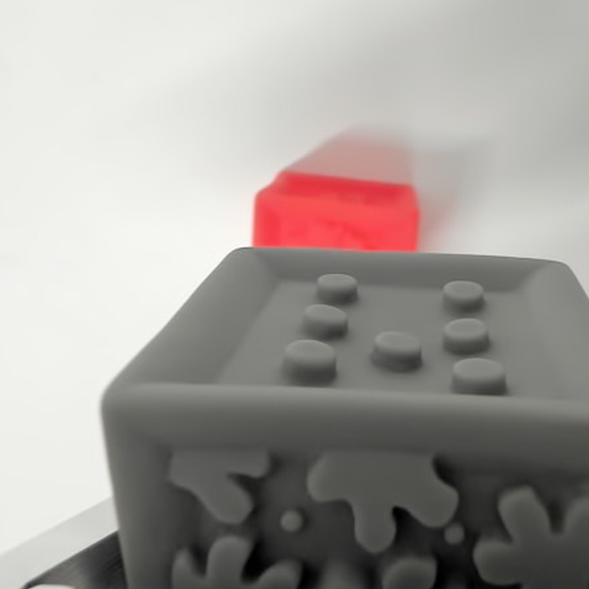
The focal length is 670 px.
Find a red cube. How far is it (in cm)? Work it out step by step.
Pixel: (302, 211)
Endpoints: (256, 207), (418, 214)
Size in pixels = √((418 − 256)² + (214 − 207)²) = 162 px
Actual size ≈ 5.3 cm
Distance = focal length × actual size / size in pixels = 670 × 5.3 / 162 = 21.9 cm
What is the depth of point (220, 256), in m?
0.278
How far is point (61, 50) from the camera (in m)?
0.254
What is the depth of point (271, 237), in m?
0.221
